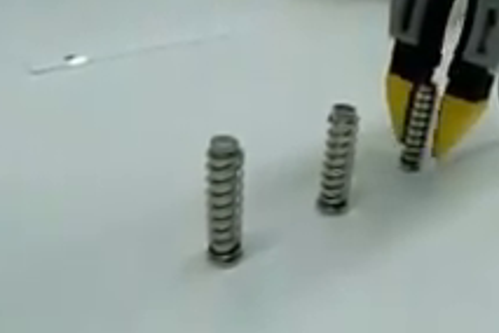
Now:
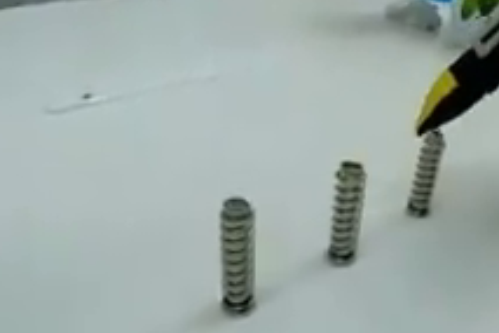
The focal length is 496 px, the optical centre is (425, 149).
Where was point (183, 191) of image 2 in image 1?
[168, 145]
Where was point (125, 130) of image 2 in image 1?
[109, 89]
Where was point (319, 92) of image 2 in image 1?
[306, 54]
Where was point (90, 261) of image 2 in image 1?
[70, 214]
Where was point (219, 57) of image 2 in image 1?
[204, 22]
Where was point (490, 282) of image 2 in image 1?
[486, 235]
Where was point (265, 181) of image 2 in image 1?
[252, 136]
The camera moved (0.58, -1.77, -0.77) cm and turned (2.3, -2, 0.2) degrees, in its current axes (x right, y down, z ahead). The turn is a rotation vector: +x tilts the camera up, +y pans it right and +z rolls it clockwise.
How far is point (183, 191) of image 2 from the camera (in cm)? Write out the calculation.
Same point in image 1: (168, 145)
Lens distortion: too large to triangulate
Depth: about 29.7 cm
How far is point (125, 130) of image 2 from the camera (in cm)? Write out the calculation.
Same point in image 1: (109, 89)
Lens distortion: too large to triangulate
Depth: about 35.4 cm
